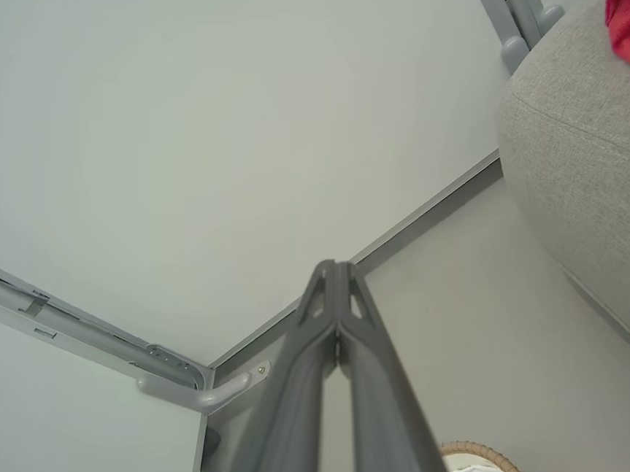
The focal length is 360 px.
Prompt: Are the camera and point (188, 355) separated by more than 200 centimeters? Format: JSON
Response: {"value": false}

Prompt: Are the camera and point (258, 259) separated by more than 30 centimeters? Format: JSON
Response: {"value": true}

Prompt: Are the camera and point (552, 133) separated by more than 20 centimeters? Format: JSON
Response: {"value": true}

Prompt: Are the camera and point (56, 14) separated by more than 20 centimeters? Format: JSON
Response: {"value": true}

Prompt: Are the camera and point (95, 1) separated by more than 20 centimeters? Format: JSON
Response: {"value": true}

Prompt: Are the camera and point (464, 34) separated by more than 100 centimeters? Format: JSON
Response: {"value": false}

